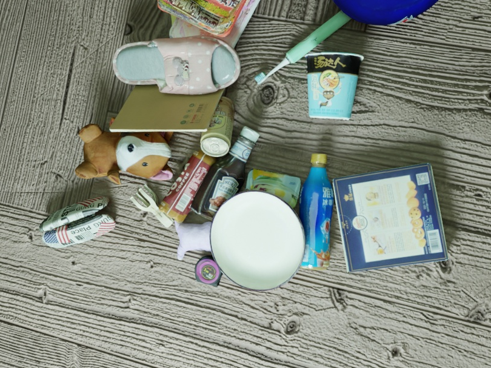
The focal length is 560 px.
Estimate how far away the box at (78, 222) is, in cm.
117.9
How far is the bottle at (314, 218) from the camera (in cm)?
106.3
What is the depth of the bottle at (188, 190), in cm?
111.6
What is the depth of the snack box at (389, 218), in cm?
104.1
